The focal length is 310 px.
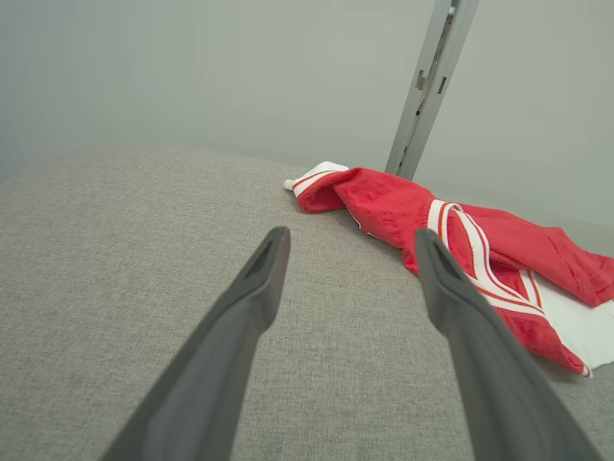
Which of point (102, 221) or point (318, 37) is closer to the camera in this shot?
point (102, 221)

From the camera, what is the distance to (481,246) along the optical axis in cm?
27.2

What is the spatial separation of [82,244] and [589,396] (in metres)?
0.400

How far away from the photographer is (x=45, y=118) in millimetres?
716

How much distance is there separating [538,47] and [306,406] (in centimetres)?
78.3

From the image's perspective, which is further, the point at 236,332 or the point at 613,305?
the point at 613,305

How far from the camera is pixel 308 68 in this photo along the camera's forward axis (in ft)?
2.053

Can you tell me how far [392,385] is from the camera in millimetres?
195

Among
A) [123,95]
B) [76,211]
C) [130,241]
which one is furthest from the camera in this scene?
[123,95]

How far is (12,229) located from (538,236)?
18.65 inches

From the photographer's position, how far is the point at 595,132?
653mm

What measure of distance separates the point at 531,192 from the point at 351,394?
32.56 inches

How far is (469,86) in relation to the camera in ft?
2.043

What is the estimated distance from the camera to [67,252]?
0.252m

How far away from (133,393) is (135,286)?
0.078 m

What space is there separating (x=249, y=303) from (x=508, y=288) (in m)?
0.270

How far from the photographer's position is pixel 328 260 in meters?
0.276

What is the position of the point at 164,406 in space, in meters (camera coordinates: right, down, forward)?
(-0.025, 0.030, 0.057)

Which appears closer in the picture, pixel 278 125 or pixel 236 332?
pixel 236 332

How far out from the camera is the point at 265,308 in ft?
0.266

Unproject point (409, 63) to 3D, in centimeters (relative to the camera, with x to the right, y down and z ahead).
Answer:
(21.1, -34.6, 60.5)

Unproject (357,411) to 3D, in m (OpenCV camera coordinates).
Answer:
(0.030, 0.106, 0.182)

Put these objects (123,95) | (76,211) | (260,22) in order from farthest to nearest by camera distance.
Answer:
(123,95) > (260,22) > (76,211)
